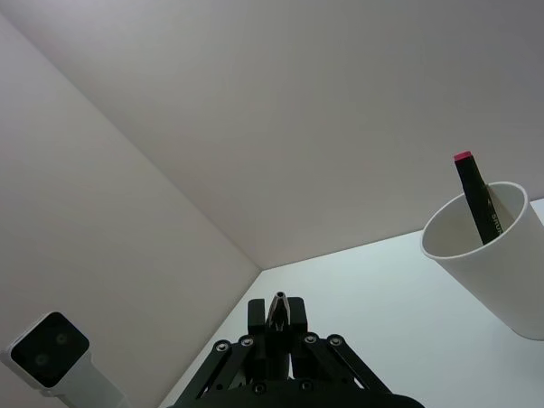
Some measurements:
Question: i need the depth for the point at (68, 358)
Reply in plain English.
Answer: Depth: 264 mm.

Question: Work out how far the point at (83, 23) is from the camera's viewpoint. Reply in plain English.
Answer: 643 mm.

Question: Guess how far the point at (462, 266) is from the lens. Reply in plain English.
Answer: 269 mm from the camera.

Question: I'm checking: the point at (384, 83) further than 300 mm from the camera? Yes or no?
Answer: Yes.

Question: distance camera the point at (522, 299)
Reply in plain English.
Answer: Maybe 269 mm.

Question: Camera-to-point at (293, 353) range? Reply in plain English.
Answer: Its depth is about 149 mm.

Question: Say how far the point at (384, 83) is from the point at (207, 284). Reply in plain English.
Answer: Straight line: 618 mm.

